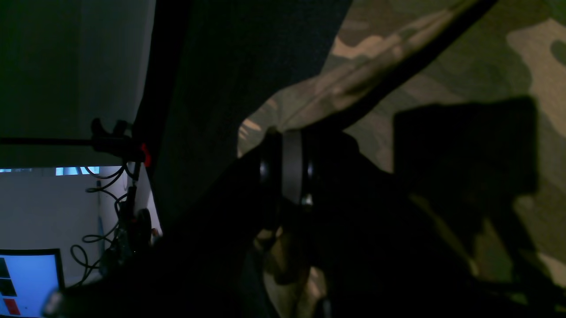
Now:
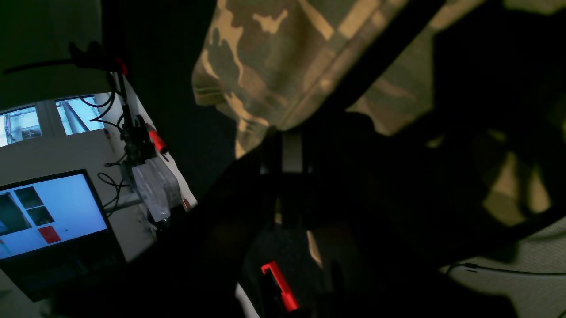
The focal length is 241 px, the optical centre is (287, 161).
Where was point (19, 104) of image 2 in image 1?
[11, 167]
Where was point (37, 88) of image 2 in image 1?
[39, 155]
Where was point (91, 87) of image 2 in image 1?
[101, 160]
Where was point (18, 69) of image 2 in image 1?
[24, 141]
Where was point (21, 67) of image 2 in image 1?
[27, 140]
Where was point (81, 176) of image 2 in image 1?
[53, 256]
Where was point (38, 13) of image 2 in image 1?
[71, 85]
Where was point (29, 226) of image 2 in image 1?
out of view
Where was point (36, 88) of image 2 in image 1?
[39, 154]
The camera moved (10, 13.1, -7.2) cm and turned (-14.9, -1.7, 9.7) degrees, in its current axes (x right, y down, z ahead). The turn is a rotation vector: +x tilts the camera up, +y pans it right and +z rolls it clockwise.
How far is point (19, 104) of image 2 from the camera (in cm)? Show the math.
In image 1: (11, 167)
Lens distortion: too large to triangulate
Depth by eye: about 62.1 cm
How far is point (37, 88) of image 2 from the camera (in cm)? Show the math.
In image 1: (39, 155)
Lens distortion: too large to triangulate
Depth by eye: about 61.5 cm
